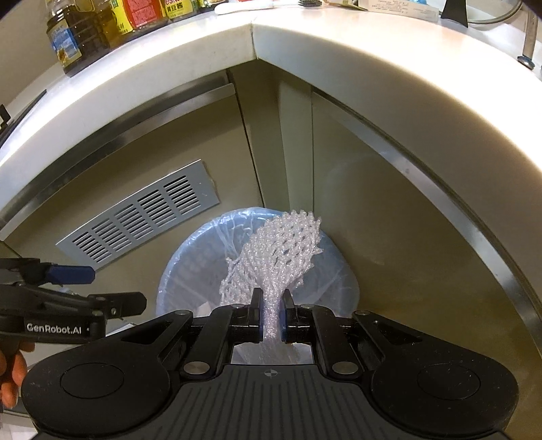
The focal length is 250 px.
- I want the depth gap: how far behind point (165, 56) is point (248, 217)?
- 19.7 cm
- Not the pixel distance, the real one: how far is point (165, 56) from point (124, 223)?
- 20.9 cm
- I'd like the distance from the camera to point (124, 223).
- 28.3 cm
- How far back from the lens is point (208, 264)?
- 37.2 cm
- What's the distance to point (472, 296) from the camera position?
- 11.1 cm
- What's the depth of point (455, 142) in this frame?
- 7.2 cm
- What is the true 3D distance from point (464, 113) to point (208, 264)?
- 36.0 cm
